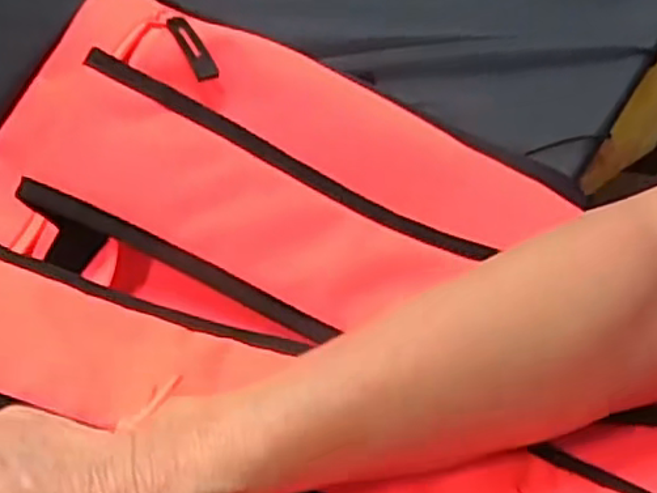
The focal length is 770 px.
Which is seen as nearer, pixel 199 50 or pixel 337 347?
pixel 337 347

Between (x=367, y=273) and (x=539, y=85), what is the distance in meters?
0.217

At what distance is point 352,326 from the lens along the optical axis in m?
0.370

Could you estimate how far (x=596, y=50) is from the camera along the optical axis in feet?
1.751

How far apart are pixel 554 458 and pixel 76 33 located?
0.337 m

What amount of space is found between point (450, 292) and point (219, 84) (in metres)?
0.193

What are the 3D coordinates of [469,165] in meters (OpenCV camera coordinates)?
(0.076, -0.043, 0.425)

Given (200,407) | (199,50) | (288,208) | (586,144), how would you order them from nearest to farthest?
(200,407)
(288,208)
(199,50)
(586,144)

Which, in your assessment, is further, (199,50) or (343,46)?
(343,46)

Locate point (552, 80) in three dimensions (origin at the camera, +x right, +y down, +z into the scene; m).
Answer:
(0.146, -0.106, 0.517)

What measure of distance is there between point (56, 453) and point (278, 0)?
0.389 m

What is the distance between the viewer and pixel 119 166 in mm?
371

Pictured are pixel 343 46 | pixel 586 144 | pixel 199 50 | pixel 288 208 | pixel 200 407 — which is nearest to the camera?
pixel 200 407

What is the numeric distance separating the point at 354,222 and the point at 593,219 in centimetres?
11.7

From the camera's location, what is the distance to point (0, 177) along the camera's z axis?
0.415 meters

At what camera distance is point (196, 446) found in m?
0.265

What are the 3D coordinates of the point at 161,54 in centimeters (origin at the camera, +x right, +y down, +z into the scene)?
(-8.8, -10.0, 42.6)

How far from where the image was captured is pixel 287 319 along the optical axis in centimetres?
37.0

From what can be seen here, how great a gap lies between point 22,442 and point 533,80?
0.389 metres

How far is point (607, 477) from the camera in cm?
33.6

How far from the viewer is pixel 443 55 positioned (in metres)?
0.524

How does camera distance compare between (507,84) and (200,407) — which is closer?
(200,407)

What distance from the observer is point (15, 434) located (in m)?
0.265
